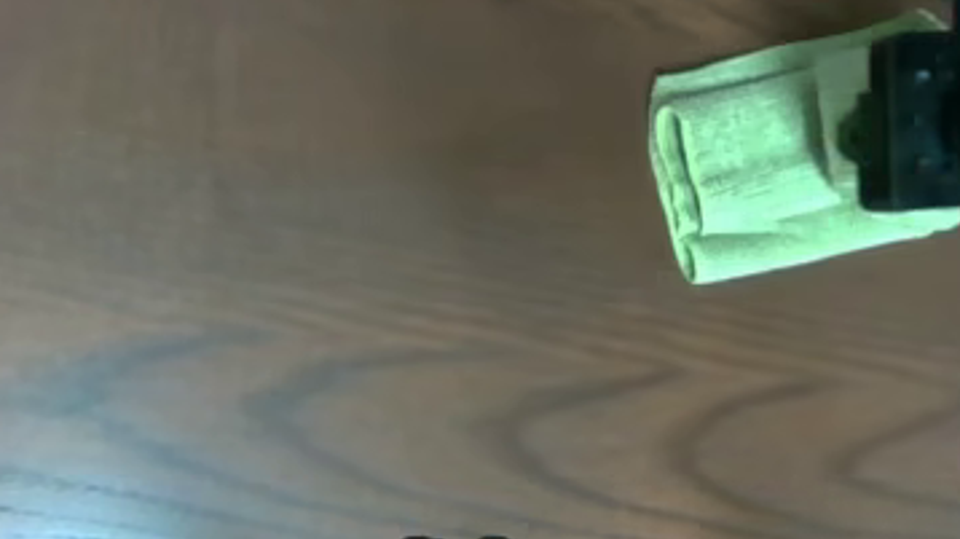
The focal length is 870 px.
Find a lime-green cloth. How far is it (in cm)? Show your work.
Pixel: (754, 172)
Opposite edges: (785, 48), (832, 254)
Size in the image = √((832 − 785)² + (254 − 48)²) = 211 px
Physical size ≈ 11.3 cm
Depth = focal length × physical size ÷ size in the image = 870 × 11.3 ÷ 211 = 46.6 cm
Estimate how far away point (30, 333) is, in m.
0.390
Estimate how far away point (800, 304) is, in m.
0.472
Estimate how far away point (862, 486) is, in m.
0.471
